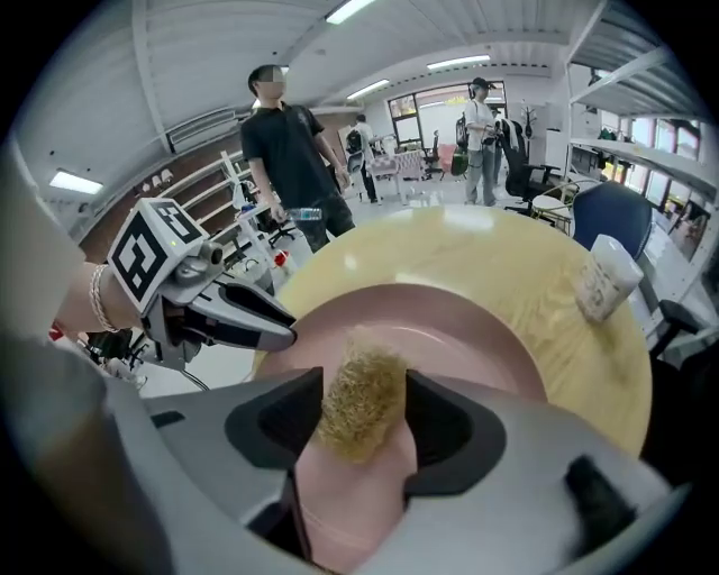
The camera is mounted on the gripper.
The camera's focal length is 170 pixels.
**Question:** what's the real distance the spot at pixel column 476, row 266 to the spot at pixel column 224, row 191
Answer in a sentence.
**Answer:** The distance is about 4.68 m.

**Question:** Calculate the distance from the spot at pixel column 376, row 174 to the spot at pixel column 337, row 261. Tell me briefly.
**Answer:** Around 2.83 m, point to point.

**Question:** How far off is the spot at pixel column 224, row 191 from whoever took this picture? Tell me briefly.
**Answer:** Roughly 2.83 m.

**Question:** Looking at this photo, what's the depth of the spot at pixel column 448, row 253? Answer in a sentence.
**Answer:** It's 0.25 m away.

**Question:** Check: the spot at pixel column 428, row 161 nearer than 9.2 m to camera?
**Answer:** yes

